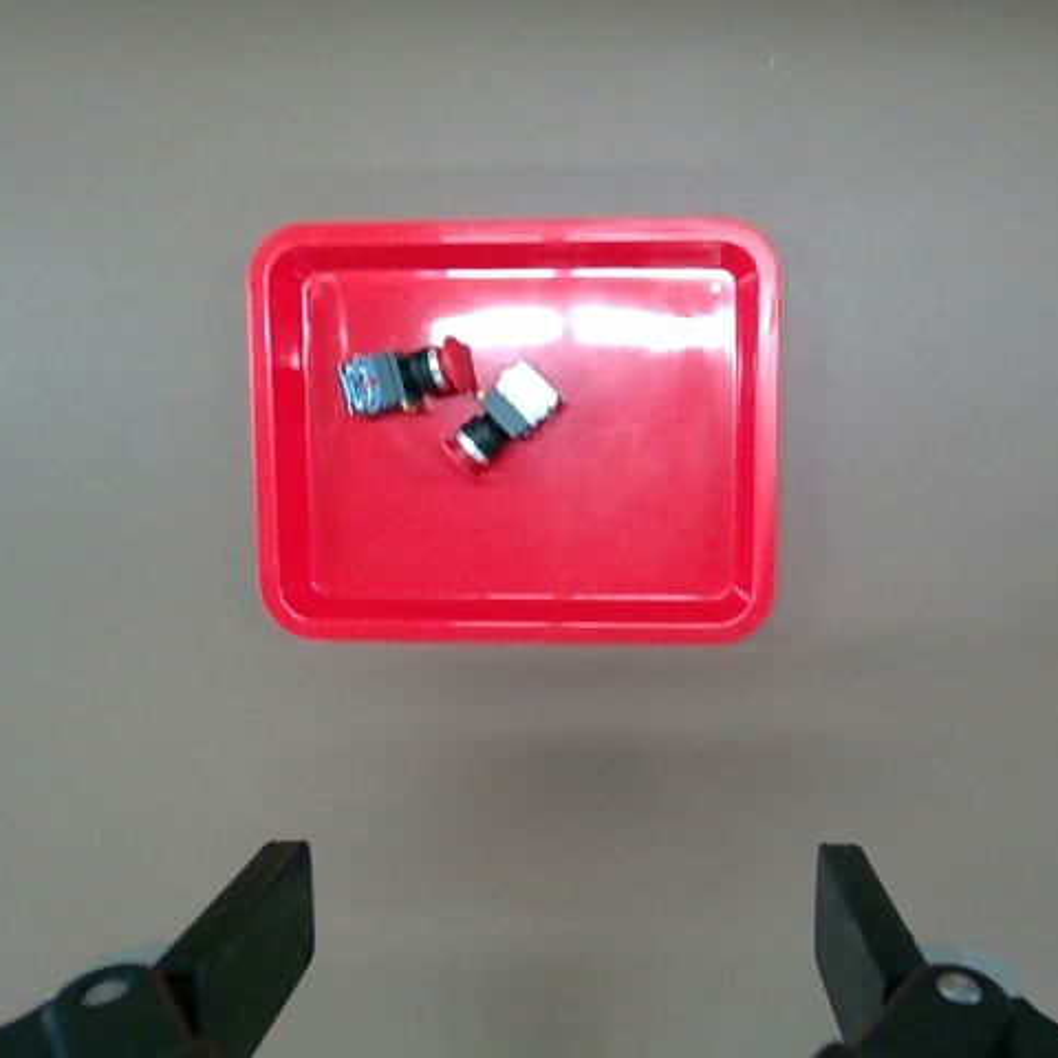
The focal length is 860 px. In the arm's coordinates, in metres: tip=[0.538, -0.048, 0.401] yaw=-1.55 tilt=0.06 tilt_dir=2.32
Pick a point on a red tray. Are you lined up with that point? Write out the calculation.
Red tray: pixel (618, 527)
Going straight down, the gripper lands at: (635, 552)
Gap right in the image ≈ -0.012 m
Gap up in the image ≈ 0.017 m
Image right, in the arm's axes = (cos(yaw), sin(yaw)) = (cos(-1.55), sin(-1.55)) = (0.021, -1.000)
Image up, in the arm's axes = (-sin(yaw), cos(yaw)) = (1.000, 0.021)
Move = gap right * image right + gap up * image up = -0.012 * (0.021, -1.000) + 0.017 * (1.000, 0.021) = (0.017, 0.012) m
Goal = tip + move = (0.538, -0.048) + (0.017, 0.012) = (0.555, -0.036) m
Length of the move = sqrt(0.017^2 + 0.012^2) = 0.021 m
Lined up (within 0.02 m)? 0.021 >= 0.02, so no
